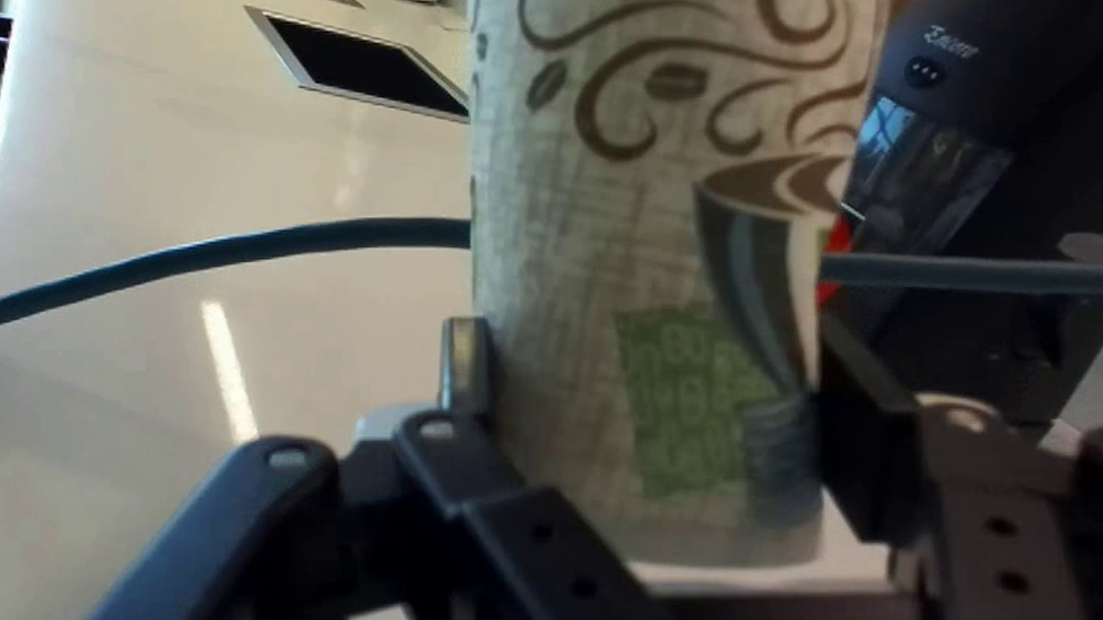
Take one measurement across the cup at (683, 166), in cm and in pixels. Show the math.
Real size ≈ 5.6 cm
Edges: (472, 130), (843, 194)
Apparent size = √((843 - 472)² + (194 - 130)²) = 376 px
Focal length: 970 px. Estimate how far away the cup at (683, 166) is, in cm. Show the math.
Distance = focal length × real size / apparent size = 970 × 5.6 / 376 = 14.4 cm
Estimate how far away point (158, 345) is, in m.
0.346
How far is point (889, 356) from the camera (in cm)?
41.7
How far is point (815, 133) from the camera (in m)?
0.136
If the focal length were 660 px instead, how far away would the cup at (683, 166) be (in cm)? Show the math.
Distance = focal length × real size / apparent size = 660 × 5.6 / 376 = 9.8 cm
